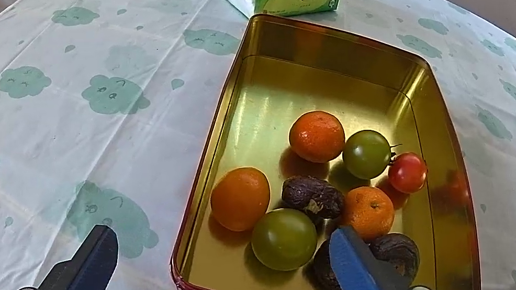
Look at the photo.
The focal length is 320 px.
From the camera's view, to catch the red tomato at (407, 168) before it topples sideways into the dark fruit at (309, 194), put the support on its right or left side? Left.
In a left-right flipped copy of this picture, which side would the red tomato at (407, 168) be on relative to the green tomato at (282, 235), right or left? Left.
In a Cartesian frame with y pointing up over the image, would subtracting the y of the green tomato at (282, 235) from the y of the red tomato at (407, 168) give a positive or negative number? Positive.
